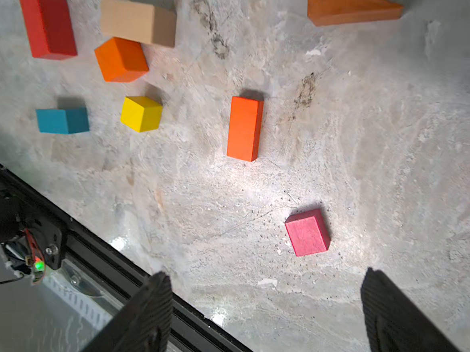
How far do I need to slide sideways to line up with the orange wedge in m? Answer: right 0.054
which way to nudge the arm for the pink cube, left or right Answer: right
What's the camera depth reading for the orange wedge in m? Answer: 0.180
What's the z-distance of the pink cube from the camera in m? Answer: 0.226
